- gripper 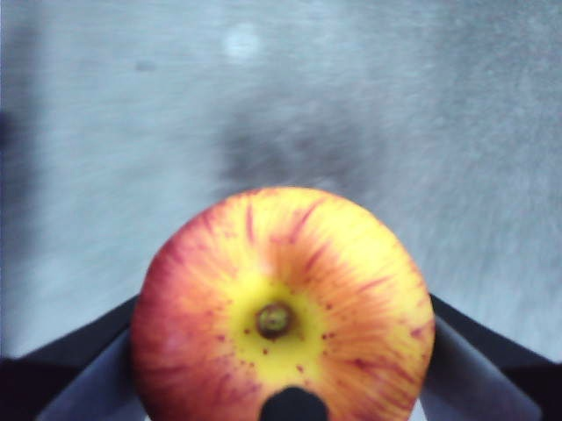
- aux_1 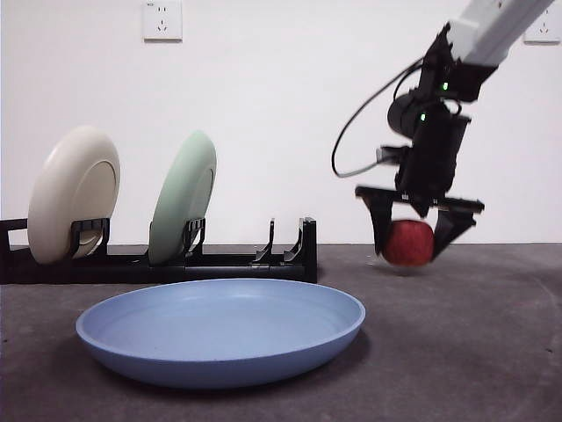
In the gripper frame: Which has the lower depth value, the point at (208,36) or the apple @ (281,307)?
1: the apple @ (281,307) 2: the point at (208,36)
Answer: 1: the apple @ (281,307)
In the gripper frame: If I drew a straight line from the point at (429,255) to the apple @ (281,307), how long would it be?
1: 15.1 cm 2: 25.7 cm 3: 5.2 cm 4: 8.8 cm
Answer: 4: 8.8 cm
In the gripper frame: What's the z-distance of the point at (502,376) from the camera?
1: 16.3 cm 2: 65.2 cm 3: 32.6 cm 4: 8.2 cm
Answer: 4: 8.2 cm
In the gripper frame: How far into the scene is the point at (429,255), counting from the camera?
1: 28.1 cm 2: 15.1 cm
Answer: 2: 15.1 cm
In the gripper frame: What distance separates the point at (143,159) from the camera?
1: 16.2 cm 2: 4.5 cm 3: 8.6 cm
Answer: 1: 16.2 cm
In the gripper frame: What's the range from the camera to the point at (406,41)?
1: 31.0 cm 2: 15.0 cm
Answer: 2: 15.0 cm
